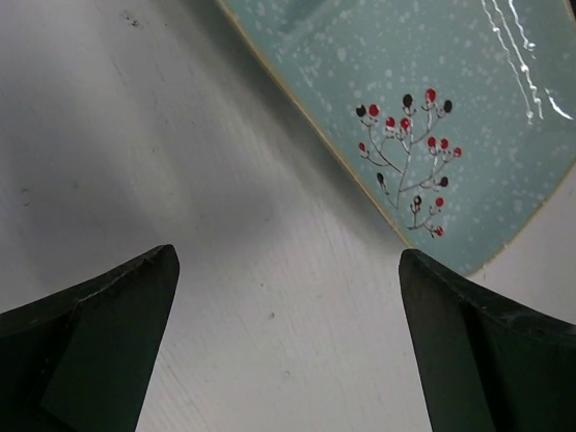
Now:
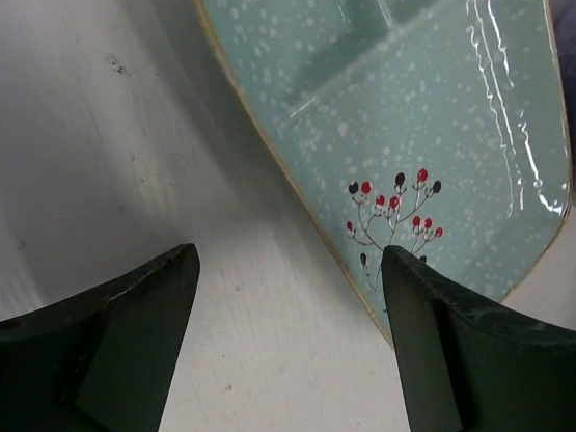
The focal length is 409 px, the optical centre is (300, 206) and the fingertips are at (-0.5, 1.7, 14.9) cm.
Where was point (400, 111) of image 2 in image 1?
[396, 33]
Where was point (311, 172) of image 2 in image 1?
[316, 95]
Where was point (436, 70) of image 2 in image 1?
out of view
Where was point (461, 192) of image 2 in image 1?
[474, 110]
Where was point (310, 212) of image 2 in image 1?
[318, 131]
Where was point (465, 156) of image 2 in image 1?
[473, 73]
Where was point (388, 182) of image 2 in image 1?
[396, 104]
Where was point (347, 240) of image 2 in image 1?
[360, 159]
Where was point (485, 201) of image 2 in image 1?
[502, 118]
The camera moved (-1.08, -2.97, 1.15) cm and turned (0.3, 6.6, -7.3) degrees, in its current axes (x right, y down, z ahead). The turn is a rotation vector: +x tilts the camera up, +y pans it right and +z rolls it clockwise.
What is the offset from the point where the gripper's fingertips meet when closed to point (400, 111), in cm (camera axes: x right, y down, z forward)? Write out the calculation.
Match in image 1: (396, 33)
Lens distortion: small
With the camera's turn undone = (396, 33) rotated by (-0.3, -6.6, 7.3) degrees = (368, 50)
Disparity in y = 50 - 111 = -61 px
Pixels from centre = 50 - 206 = -156 px
Depth = (focal length · move down - pixels from centre · move ahead) / disparity = (409 · (-2.97) - (-156) · 1.15) / (-61) = (-1214.73 - (-179.4)) / (-61) = -1035.33 / (-61) = 17.0 cm
Right of the camera = (x - centre x) · depth / focal length = (400 - 300) · 17.0 / 409 = 4.2 cm
Down from the camera = (y - centre y) · depth / focal length = (111 - 206) · 17.0 / 409 = -3.9 cm
Offset = (right, down, depth) - fingertips = (4.2, -3.9, 17.0) - (-0.5, 1.7, 14.9) = (4.7, -5.6, 2.1) cm
Between the fingers? no
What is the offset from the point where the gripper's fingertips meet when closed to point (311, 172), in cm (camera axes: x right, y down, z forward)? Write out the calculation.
Match in image 1: (316, 95)
Lens distortion: small
With the camera's turn undone = (316, 95) rotated by (-0.3, -6.6, 7.3) degrees = (283, 97)
Disparity in y = 97 - 172 = -75 px
Pixels from centre = 97 - 206 = -109 px
Depth = (focal length · move down - pixels from centre · move ahead) / disparity = (409 · (-2.97) - (-109) · 1.15) / (-75) = (-1214.73 - (-125.35)) / (-75) = -1089.38 / (-75) = 14.5 cm
Right of the camera = (x - centre x) · depth / focal length = (311 - 300) · 14.5 / 409 = 0.4 cm
Down from the camera = (y - centre y) · depth / focal length = (172 - 206) · 14.5 / 409 = -1.2 cm
Offset = (right, down, depth) - fingertips = (0.4, -1.2, 14.5) - (-0.5, 1.7, 14.9) = (0.9, -2.9, -0.4) cm
Between the fingers? no
